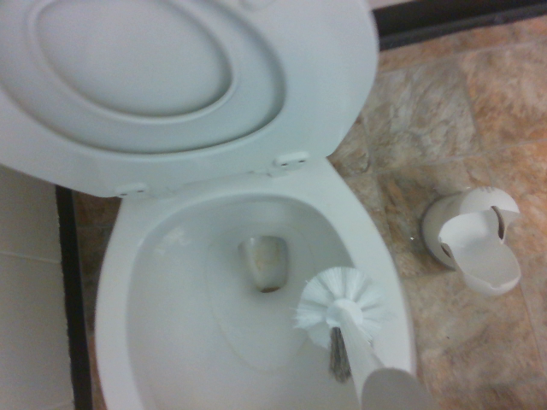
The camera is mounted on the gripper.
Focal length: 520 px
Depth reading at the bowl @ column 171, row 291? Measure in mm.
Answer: Depth: 678 millimeters.
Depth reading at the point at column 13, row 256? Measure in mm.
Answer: Depth: 824 millimeters.
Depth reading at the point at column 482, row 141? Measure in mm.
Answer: Depth: 955 millimeters.
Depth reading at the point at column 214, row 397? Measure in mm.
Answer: Depth: 641 millimeters.
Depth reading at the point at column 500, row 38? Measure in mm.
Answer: Depth: 974 millimeters.
